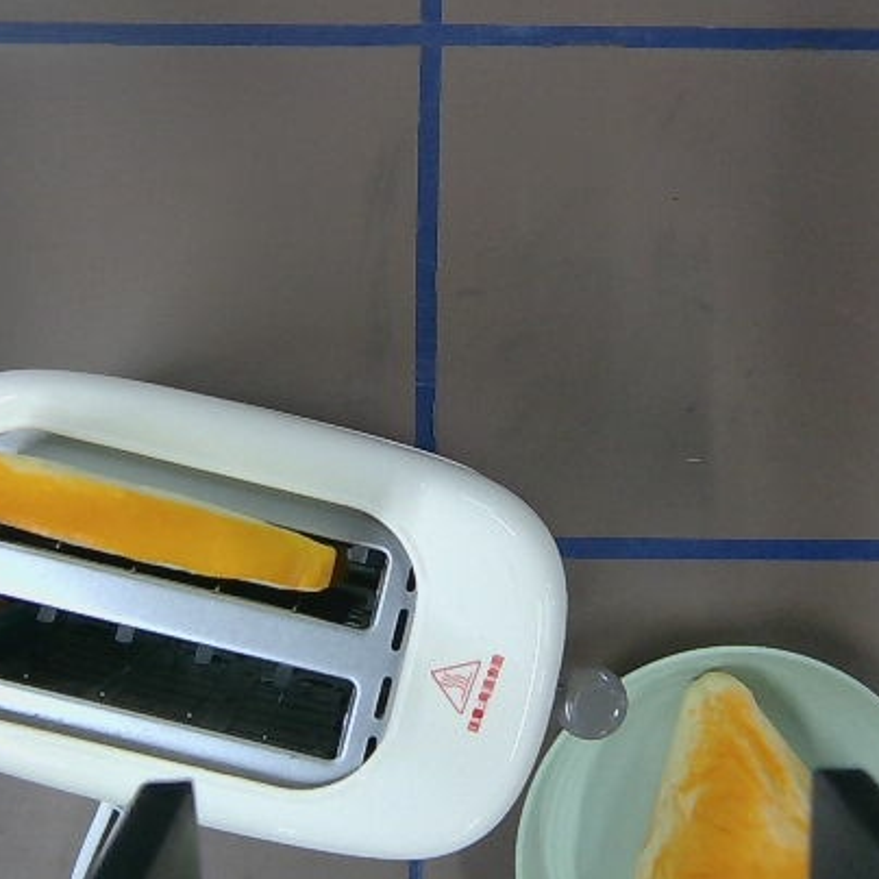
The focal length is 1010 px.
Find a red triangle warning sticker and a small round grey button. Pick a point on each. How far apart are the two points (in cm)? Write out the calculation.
Red triangle warning sticker: pixel (462, 679), depth ≈ 31.3 cm
Small round grey button: pixel (590, 703), depth ≈ 33.5 cm
Difference across the image ≈ 4.5 cm
Depth difference = 33.5 - 31.3 = 2.2 cm
Distance = sqrt(difference across the image^2 + depth difference^2) = sqrt(4.5^2 + 2.2^2) = 5.0 cm
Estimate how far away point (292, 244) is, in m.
0.475
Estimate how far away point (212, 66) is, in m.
0.473
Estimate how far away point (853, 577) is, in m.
0.480
